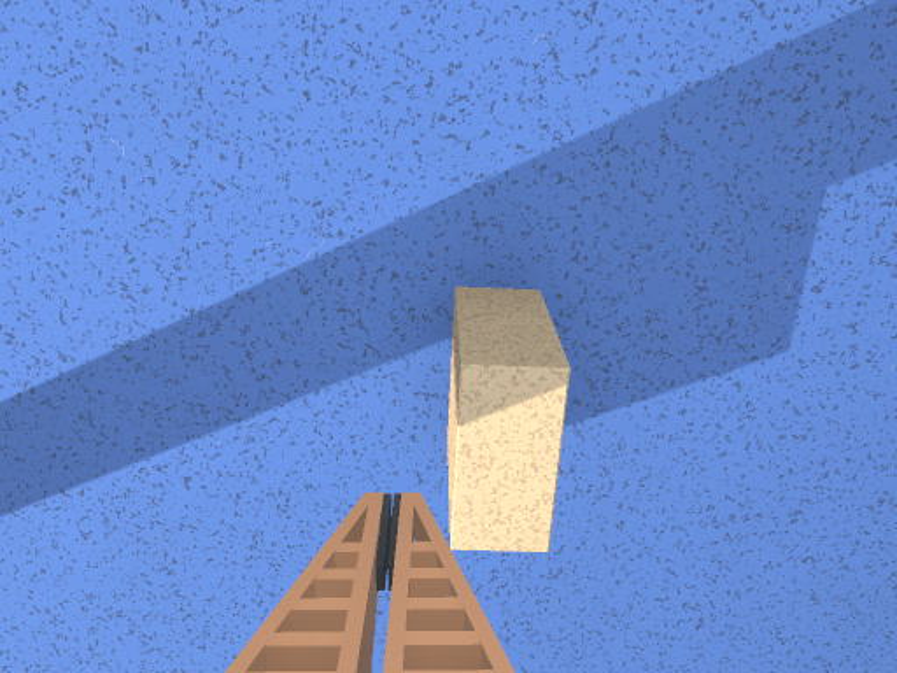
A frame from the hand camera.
Wrist image vertical direction from the gripper axis for the spot at x=514, y=60: Up.
tool-frame move to the spot at x=542, y=249: Right 5.2cm, up 1.3cm and forward 16.0cm.
fingertip distance (the box at x=503, y=419): 8.9cm.
